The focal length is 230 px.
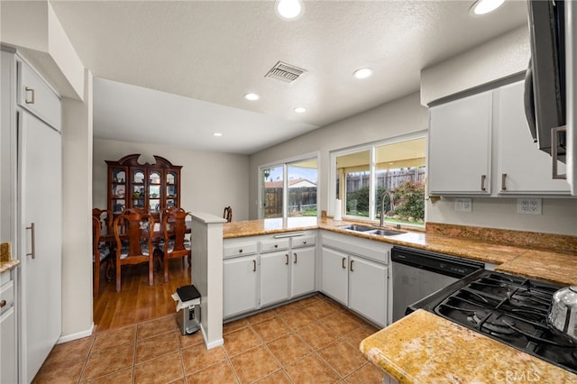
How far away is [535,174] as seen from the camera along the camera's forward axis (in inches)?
59.6

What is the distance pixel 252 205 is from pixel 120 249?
3.50 metres

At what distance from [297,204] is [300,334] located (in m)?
2.97

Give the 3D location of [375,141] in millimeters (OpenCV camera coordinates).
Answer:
(1110, -638, 2953)

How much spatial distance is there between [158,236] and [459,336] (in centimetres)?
357

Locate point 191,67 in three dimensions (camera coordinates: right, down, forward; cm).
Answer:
(-85, -109, 202)

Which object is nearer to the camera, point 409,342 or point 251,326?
point 409,342

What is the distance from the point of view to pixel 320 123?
356 cm

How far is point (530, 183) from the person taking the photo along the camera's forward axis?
1.54m

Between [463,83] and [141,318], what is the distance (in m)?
3.59

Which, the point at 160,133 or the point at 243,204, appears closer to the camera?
the point at 160,133

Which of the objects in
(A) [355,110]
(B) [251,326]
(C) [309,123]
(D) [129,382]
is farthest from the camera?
(C) [309,123]

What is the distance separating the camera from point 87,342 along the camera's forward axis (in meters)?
1.93

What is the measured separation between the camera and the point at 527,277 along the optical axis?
109cm

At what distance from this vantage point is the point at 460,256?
61.0 inches

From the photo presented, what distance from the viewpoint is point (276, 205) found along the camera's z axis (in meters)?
5.44

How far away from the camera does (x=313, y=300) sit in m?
2.70

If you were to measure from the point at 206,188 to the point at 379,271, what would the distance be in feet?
16.0

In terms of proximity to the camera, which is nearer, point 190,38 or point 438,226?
point 190,38

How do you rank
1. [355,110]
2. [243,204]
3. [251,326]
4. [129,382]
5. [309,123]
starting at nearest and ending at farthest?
[129,382] < [251,326] < [355,110] < [309,123] < [243,204]

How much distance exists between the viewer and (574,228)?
1.56 meters

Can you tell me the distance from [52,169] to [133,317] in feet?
5.14

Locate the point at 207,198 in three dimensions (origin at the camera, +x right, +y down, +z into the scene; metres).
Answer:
(-2.07, 0.17, 5.93)
